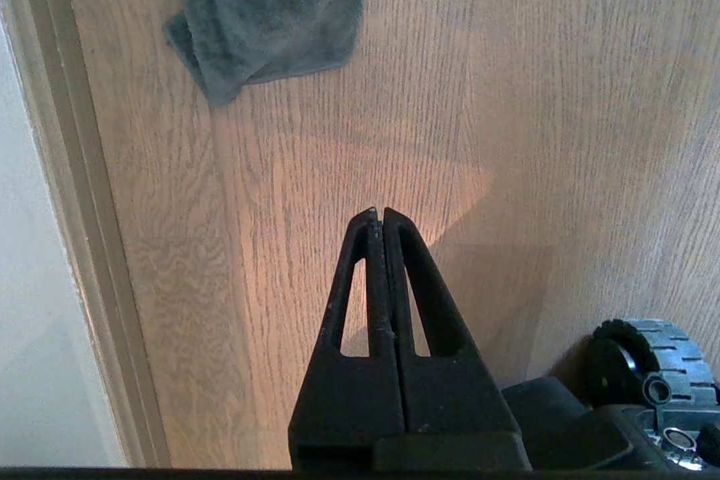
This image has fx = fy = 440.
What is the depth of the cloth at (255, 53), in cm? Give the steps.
Physical size ≈ 16.7 cm
Opposite edges: (177, 53), (353, 53)
Apparent size = 353 − 177 = 176 px
Depth = focal length × physical size ÷ apparent size = 440 × 16.7 ÷ 176 = 41.8 cm
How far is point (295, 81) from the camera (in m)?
0.430
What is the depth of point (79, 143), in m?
0.413
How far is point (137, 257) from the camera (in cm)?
50.5
